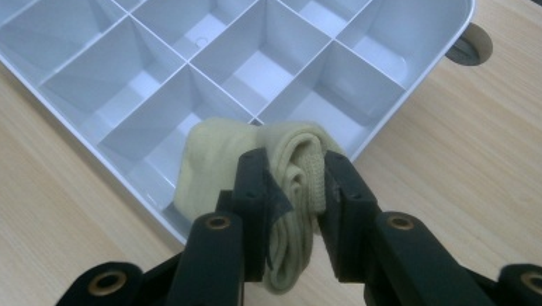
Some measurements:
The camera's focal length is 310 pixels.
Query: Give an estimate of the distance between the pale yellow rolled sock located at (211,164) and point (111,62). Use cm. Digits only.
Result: 16.0
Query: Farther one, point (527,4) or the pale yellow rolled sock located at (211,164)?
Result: point (527,4)
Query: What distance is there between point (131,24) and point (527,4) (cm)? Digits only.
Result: 35.1
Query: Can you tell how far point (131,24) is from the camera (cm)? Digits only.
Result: 22.0
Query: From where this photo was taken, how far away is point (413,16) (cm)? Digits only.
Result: 23.5
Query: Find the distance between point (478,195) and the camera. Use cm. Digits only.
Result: 23.6
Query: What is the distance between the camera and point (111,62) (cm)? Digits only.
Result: 22.9
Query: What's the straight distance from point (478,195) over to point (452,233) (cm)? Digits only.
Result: 3.7
